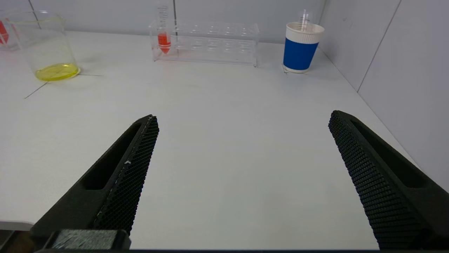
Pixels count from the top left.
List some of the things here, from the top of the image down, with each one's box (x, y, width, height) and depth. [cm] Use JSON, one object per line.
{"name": "clear plastic beaker", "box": [7, 11, 73, 70], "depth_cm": 37.6}
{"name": "clear test tube rack", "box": [149, 19, 110, 47], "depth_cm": 52.4}
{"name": "blue paper cup", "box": [283, 22, 41, 51], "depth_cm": 46.0}

